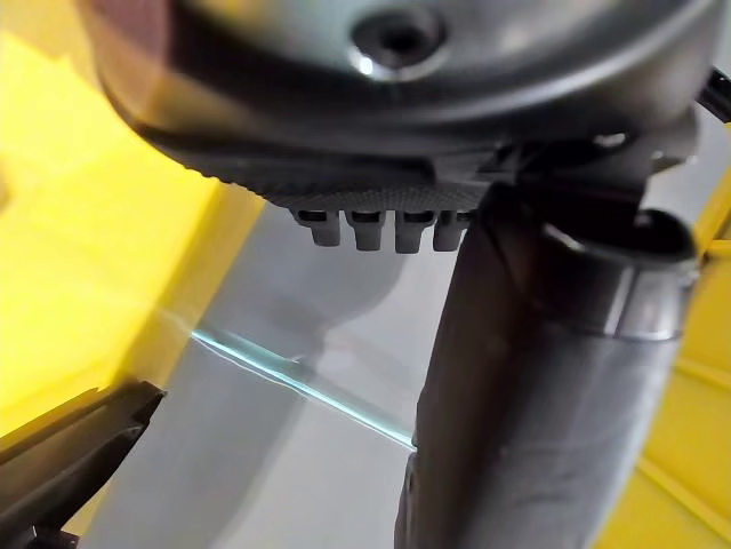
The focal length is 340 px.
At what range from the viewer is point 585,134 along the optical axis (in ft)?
0.15

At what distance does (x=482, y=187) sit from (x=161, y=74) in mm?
51

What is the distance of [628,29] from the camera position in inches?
1.49

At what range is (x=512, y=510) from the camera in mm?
53

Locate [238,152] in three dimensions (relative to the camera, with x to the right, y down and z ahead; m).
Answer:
(-0.022, -0.022, 0.053)

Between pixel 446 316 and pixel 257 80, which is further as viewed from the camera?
pixel 446 316

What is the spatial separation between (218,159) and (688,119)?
2.78 inches

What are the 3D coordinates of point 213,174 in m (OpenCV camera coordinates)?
(-0.031, -0.022, 0.063)

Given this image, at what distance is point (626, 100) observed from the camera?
0.04 metres

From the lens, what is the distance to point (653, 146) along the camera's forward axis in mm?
49

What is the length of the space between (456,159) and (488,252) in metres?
0.01

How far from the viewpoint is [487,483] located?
0.05m

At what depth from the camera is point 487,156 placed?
5.0cm

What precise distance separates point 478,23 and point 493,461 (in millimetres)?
58

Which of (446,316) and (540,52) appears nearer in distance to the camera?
(540,52)

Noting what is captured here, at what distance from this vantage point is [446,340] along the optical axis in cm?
6.3

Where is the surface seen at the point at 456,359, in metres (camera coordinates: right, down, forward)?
(0.013, 0.011, 0.059)

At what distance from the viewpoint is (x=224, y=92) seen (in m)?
0.04

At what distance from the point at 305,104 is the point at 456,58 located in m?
0.02

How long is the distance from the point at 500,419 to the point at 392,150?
4.3 centimetres
